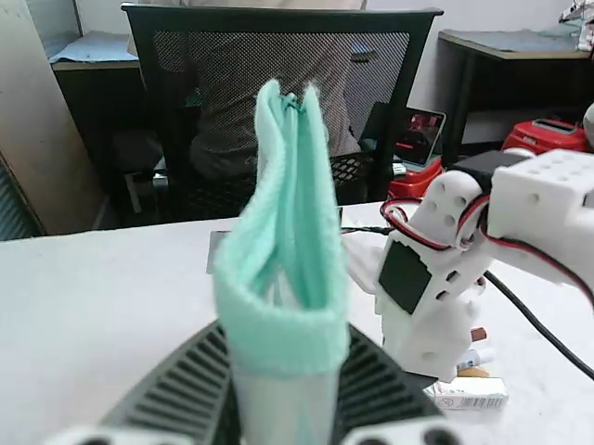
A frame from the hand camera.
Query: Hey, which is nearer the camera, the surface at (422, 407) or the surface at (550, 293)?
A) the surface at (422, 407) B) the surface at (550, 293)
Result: A) the surface at (422, 407)
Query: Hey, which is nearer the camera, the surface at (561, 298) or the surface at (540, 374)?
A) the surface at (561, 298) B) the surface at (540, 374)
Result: B) the surface at (540, 374)
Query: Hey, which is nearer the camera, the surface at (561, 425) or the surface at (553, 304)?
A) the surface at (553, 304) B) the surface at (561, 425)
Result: B) the surface at (561, 425)
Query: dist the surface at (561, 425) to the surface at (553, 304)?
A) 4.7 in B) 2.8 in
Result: A) 4.7 in
